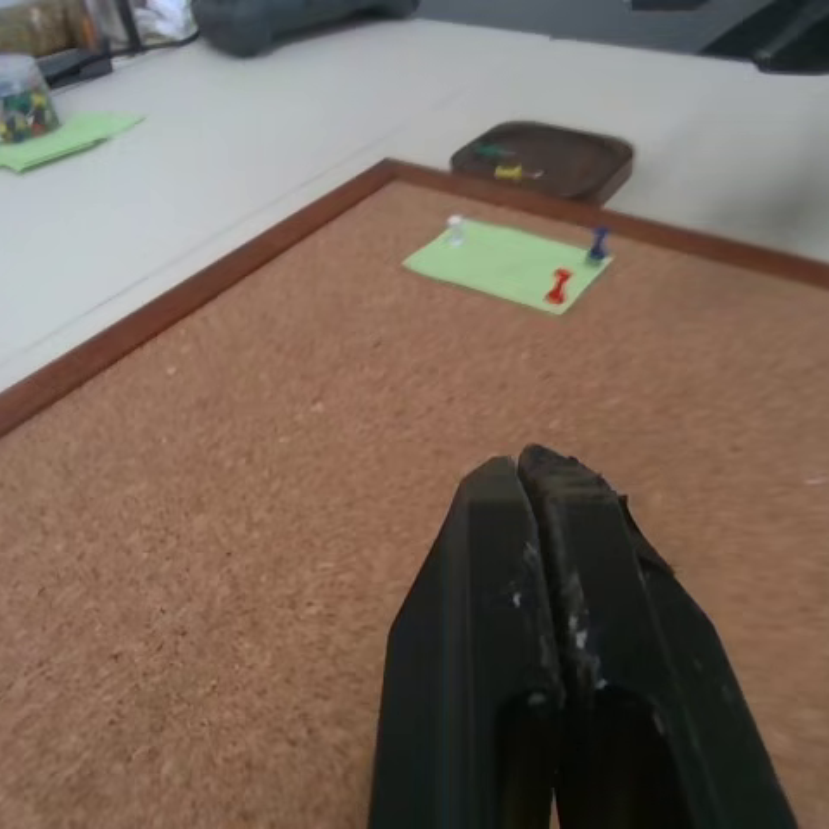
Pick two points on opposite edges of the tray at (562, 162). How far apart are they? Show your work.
Physical span ≈ 9.2 cm
Edges: (467, 143), (630, 176)
Span in pixels = √((630 − 467)² + (176 − 143)²) = 166 px
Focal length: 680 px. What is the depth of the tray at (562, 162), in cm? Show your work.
Depth = focal length × physical span ÷ span in pixels = 680 × 9.2 ÷ 166 = 37.7 cm
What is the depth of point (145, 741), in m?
0.14
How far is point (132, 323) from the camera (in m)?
0.26
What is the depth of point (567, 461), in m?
0.09
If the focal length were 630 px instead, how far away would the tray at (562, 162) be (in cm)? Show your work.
Depth = focal length × physical span ÷ span in pixels = 630 × 9.2 ÷ 166 = 34.9 cm
